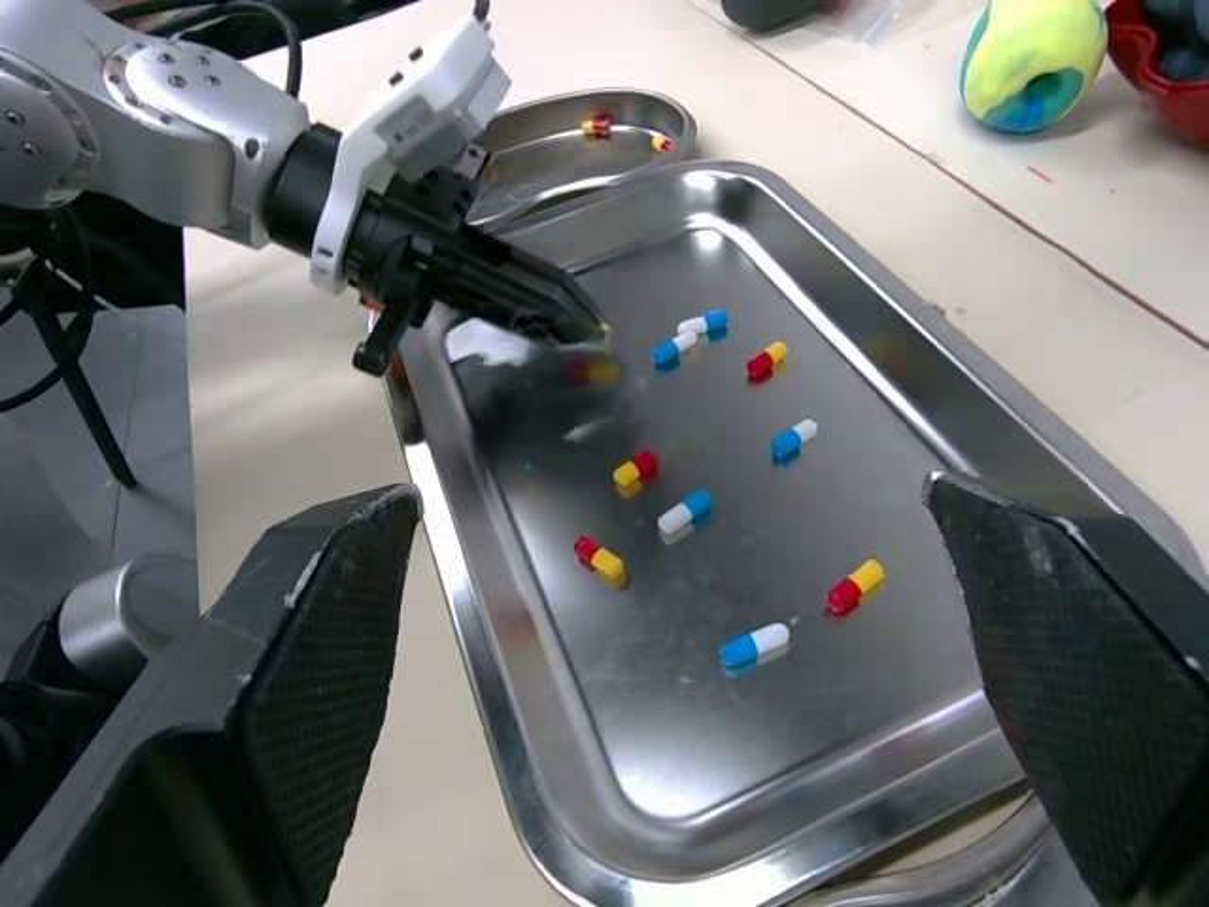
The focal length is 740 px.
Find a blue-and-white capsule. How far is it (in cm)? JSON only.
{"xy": [758, 643], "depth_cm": 23.2}
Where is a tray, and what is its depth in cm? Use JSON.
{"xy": [669, 779], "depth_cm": 21.2}
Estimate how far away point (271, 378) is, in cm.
34.9
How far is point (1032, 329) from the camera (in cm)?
29.6
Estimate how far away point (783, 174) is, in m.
0.39
